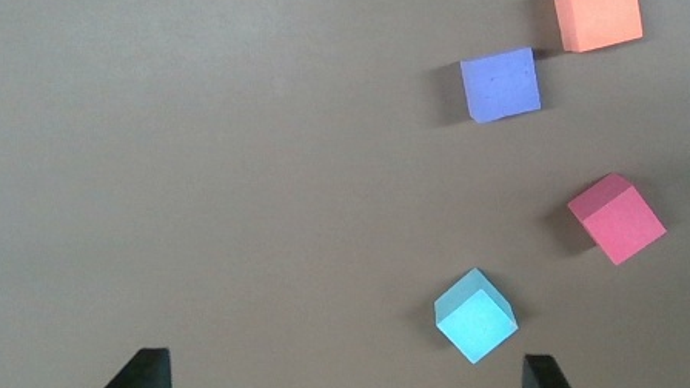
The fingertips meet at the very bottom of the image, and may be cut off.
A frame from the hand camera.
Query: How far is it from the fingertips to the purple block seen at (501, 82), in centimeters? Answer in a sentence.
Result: The separation between the fingertips and the purple block seen at (501, 82) measures 43.5 centimeters.
